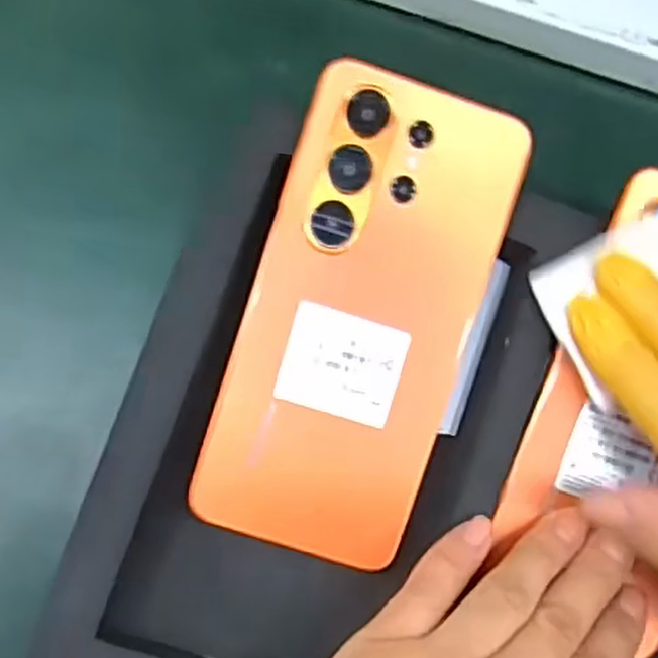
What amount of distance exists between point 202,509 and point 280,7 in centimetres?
20.1

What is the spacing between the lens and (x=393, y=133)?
280mm

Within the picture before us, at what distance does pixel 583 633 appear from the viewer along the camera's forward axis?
23.9cm

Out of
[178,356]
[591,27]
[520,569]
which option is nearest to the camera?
[520,569]

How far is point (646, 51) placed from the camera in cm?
31.8

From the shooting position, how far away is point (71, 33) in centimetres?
33.6

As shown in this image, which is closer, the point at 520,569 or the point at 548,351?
the point at 520,569

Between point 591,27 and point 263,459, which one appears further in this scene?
point 591,27

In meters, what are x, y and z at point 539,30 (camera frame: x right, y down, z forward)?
(0.084, -0.115, 0.319)

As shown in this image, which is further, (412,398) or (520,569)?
(412,398)

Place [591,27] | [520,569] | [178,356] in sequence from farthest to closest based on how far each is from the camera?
[591,27] → [178,356] → [520,569]

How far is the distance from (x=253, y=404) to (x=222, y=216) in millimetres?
67

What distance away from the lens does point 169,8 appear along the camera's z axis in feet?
1.099

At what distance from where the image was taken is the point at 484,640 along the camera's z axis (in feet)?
0.750

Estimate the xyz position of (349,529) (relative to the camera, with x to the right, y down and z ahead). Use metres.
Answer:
(0.008, 0.073, 0.271)

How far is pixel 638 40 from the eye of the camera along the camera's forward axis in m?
0.319

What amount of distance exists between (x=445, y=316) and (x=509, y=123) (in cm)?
7.0

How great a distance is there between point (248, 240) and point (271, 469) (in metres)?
0.081

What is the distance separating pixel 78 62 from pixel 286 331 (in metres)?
0.151

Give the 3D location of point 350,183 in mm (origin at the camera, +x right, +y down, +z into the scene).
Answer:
(8, -49, 279)

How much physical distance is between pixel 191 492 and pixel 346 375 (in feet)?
0.225

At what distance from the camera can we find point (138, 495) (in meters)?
0.262

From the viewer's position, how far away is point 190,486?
0.270 metres
